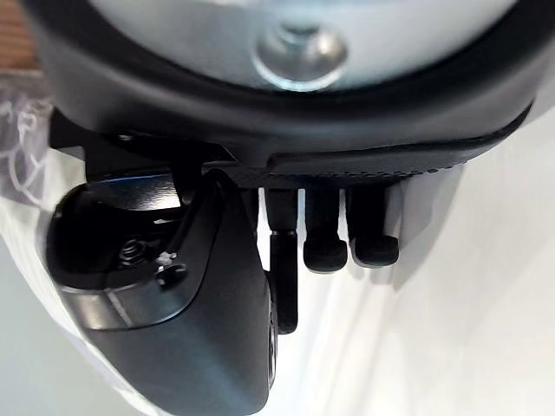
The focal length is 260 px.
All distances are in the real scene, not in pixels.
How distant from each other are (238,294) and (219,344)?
12mm

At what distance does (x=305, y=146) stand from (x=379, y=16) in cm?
2.5

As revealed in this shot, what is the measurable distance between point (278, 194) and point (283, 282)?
0.151 feet

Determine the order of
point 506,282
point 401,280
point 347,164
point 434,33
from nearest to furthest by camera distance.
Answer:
point 434,33 < point 347,164 < point 506,282 < point 401,280

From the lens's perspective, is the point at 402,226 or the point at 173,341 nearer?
the point at 173,341

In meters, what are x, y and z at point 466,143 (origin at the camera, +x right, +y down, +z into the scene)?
(0.045, -0.017, 0.064)

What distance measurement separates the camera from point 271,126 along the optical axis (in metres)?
0.05

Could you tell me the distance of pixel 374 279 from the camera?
14.7 centimetres

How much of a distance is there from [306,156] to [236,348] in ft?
0.17

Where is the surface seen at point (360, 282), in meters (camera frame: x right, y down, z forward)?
(0.046, 0.042, 0.155)

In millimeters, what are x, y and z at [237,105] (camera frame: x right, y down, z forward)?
(-8, -20, 49)

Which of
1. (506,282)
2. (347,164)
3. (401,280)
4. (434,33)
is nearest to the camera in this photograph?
(434,33)

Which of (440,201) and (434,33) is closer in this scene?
(434,33)

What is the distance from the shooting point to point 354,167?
0.229ft

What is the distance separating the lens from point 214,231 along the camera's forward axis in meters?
0.06

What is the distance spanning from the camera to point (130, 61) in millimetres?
45

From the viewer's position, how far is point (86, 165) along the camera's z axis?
0.194 ft

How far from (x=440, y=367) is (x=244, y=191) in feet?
0.38

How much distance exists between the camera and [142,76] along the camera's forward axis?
0.149 ft

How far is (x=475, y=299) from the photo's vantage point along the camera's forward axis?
0.341 feet

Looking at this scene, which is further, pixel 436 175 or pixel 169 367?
pixel 436 175

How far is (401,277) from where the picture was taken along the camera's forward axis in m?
0.13

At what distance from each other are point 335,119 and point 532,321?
9.9 cm
